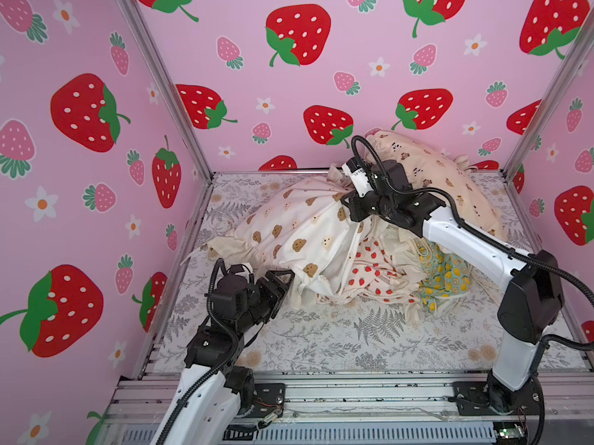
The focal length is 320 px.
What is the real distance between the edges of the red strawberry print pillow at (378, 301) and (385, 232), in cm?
19.7
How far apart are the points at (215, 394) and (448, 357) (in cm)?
57.3
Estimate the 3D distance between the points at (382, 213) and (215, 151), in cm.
77.7
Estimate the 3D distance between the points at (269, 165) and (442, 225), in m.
0.858
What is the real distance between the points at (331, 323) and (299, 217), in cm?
30.8
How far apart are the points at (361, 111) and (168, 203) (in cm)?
70.2
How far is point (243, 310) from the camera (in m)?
0.624
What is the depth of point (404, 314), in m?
0.886
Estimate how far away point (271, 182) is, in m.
1.224
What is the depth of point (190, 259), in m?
1.007
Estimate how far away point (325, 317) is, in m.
0.886
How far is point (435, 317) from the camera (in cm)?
88.2
